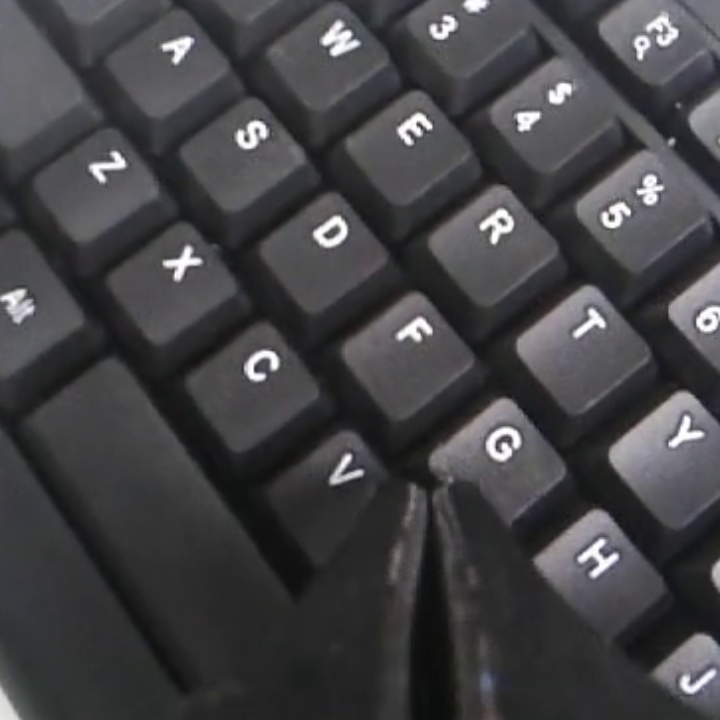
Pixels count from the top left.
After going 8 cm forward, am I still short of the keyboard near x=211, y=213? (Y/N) N
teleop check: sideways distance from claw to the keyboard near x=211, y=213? Left 1.2 in
